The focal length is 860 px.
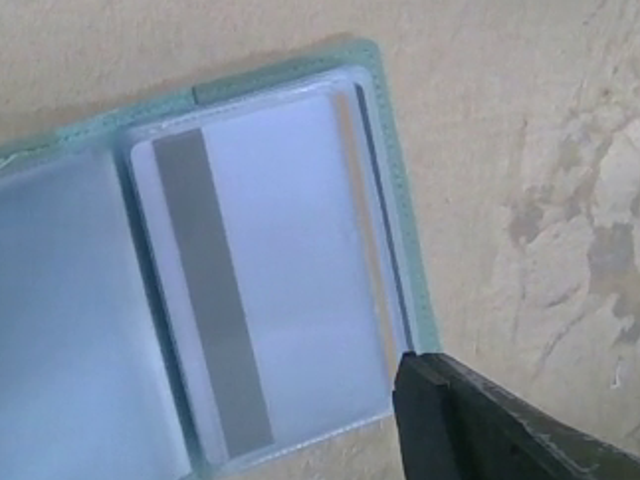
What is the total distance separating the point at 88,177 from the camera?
0.195 metres

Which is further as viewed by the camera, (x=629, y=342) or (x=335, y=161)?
(x=629, y=342)

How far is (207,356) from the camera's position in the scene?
8.52 inches

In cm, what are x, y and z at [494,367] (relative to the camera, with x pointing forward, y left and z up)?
(29.8, -5.7, -4.3)

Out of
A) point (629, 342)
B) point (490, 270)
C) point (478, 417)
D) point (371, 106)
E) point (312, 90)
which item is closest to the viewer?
point (478, 417)

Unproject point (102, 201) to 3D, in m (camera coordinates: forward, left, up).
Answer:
(0.198, 0.052, 0.009)

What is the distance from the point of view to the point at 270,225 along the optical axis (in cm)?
21.9

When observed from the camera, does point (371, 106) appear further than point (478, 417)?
Yes

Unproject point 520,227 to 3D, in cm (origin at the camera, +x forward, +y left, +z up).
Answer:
(29.8, -6.6, 0.4)

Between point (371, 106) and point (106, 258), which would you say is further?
point (371, 106)

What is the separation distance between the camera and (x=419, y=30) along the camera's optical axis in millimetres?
265

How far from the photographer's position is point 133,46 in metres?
0.214

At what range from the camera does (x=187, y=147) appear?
20.6 cm

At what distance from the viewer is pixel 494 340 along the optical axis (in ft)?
0.972

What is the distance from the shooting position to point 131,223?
20.4cm

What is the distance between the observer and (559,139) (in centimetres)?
30.4

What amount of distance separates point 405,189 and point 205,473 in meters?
0.100

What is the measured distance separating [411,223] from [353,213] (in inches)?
1.43

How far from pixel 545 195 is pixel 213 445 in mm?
149

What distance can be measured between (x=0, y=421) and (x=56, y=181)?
5.5 centimetres

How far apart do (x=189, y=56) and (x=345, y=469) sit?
0.133 metres

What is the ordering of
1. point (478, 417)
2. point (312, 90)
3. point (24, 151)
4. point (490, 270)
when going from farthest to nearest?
point (490, 270) → point (312, 90) → point (24, 151) → point (478, 417)

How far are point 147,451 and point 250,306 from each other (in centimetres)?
4.5
